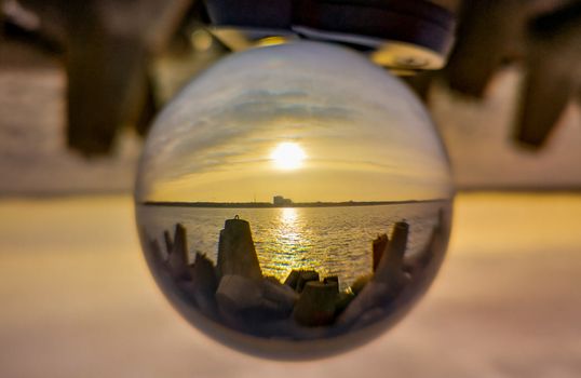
### Based on this photo, what's the distance between the point at 238,308 and the crystal glass sphere at pixel 293,200? A rough figure will do.
33 mm

### Find the distance between the crystal glass sphere and the camera. A rough figure will do.
179 mm

### I'd like the distance from the camera to the point at 238,308. A rough figure will do.
189 mm

### Range to the point at 278,171? A rough figure will do.
179 mm

### Any idea how far the point at 364,163 is from the point at 406,150? A rough figure will do.
15 mm

### Depth of the point at 364,163 from the viewer? A rough figure will do.
182 mm

### Give me the depth of the point at 406,150. A rough figure will do.
190 mm

